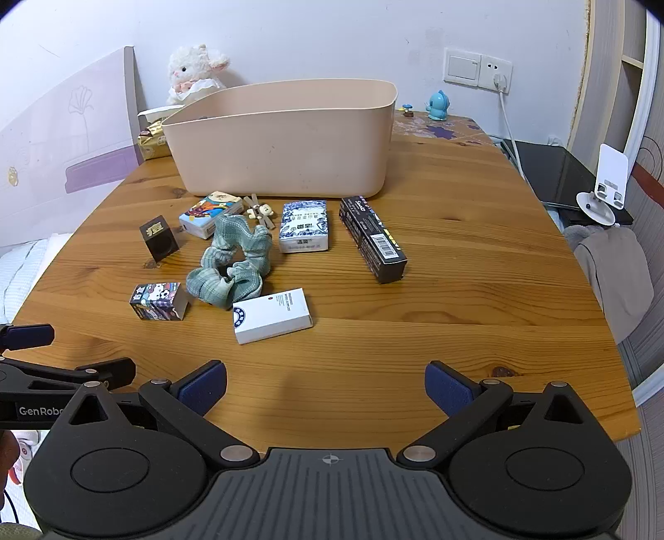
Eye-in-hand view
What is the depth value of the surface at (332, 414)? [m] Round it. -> 0.20 metres.
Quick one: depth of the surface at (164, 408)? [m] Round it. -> 0.07 metres from the camera.
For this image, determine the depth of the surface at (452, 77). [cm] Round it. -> Roughly 56 centimetres from the viewpoint.
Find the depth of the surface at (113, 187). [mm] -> I'd estimate 713 millimetres.
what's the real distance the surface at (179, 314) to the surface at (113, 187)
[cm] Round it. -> Close to 76 centimetres.
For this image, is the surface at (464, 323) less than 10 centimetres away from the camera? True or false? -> false
